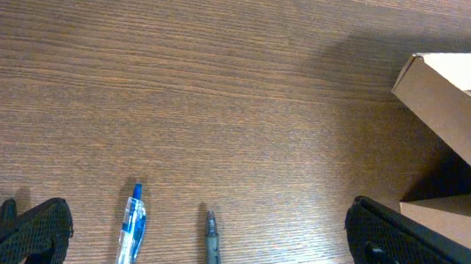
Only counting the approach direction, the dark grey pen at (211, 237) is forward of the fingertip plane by 82 millimetres.
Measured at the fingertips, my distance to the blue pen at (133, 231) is 132 millimetres.
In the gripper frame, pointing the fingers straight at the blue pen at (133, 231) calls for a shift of 56 millimetres to the left and 93 millimetres down.
